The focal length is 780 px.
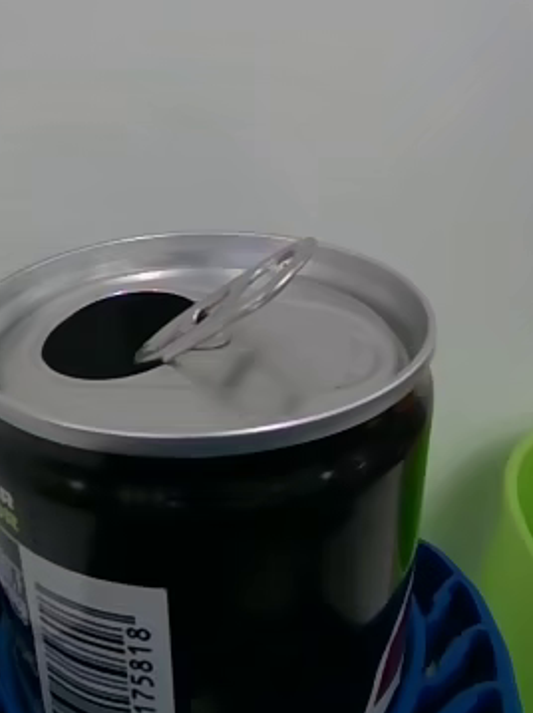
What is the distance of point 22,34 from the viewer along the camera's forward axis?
17.6 centimetres

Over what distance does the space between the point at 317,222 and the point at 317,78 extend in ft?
0.146

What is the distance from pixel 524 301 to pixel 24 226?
7.67 inches

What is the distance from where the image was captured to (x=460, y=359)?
305 mm

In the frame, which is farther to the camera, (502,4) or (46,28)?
(502,4)

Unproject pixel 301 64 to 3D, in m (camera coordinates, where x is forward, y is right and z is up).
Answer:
(0.214, 0.010, 0.082)

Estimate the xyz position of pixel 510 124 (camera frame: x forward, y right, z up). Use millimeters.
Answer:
(260, 81, 78)

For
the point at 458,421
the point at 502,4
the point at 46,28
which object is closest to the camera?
the point at 46,28

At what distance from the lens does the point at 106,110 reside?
194 millimetres

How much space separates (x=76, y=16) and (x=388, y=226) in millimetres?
121

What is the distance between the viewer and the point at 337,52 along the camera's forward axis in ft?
0.711

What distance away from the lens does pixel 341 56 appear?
0.218 meters

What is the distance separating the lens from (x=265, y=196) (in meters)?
0.229

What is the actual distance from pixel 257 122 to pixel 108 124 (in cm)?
4.4

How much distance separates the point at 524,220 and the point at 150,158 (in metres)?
0.147

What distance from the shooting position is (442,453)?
32.8 centimetres

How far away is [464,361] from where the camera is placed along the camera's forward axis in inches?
12.08

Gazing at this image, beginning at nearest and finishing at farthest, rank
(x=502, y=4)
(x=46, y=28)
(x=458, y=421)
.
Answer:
(x=46, y=28)
(x=502, y=4)
(x=458, y=421)

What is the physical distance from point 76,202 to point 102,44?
4.1 cm

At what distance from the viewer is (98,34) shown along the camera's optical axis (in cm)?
18.4

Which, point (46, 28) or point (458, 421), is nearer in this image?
point (46, 28)

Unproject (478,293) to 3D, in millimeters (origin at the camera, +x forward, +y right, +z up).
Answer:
(292, 78, 24)
